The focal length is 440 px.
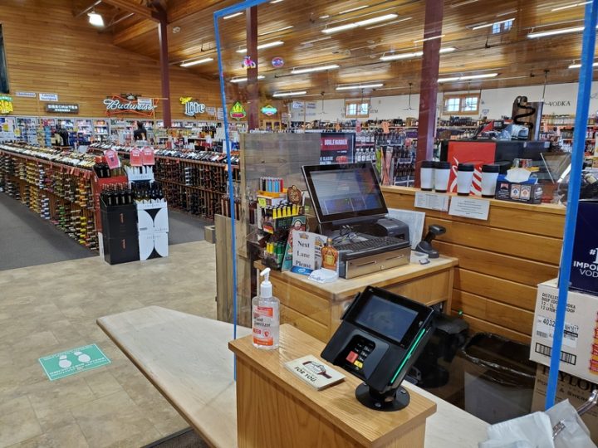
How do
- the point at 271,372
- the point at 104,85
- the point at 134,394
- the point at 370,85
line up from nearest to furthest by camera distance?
the point at 271,372
the point at 134,394
the point at 370,85
the point at 104,85

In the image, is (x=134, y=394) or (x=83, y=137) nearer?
(x=134, y=394)

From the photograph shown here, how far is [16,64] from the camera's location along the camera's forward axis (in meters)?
15.1

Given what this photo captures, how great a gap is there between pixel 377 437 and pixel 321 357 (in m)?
0.25

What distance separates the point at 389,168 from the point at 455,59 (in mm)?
1823

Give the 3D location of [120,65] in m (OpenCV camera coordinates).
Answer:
(-7.19, -6.39, 17.61)

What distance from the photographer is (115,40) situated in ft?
55.9

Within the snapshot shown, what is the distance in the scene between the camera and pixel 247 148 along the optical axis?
2.53 meters

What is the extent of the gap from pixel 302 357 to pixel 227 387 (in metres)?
0.72

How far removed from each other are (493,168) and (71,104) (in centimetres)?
1763

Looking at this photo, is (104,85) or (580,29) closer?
(580,29)

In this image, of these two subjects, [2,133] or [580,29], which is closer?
[580,29]

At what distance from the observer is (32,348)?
354 centimetres

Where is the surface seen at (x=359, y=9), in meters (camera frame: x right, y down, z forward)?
(0.50, -1.77, 3.62)

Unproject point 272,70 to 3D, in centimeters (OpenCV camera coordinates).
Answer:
(-20, -113, 325)

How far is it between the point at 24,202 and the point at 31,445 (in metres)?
9.92

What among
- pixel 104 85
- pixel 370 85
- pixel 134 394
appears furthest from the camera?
pixel 104 85

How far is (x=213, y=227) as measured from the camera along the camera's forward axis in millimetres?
3783

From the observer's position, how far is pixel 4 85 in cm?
1505

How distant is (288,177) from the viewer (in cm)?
235

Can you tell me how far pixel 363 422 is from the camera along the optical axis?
2.88ft

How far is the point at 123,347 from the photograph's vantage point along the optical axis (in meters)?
2.11

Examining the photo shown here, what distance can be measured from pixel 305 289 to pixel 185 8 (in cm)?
1235
